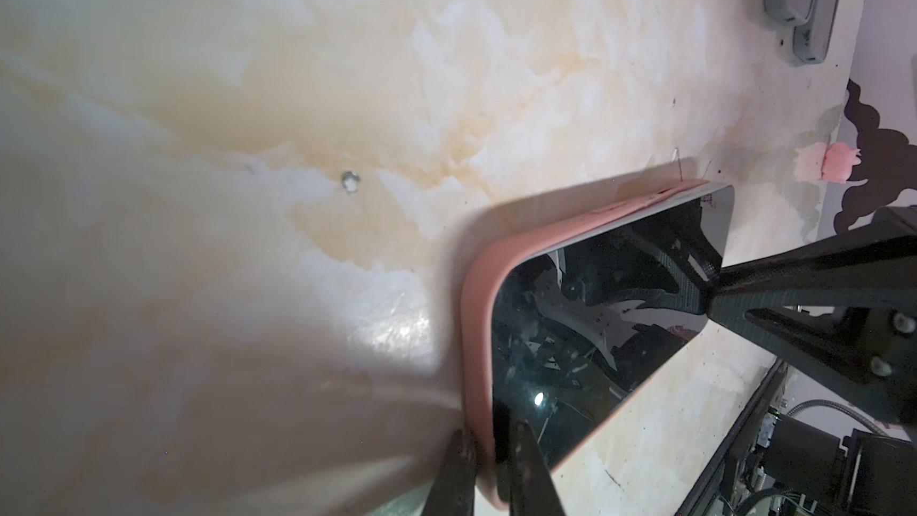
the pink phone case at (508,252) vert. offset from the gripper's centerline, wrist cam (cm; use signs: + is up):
4.7
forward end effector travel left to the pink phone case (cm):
1.6
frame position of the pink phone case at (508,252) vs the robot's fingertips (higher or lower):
higher
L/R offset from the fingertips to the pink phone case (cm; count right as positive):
0.6
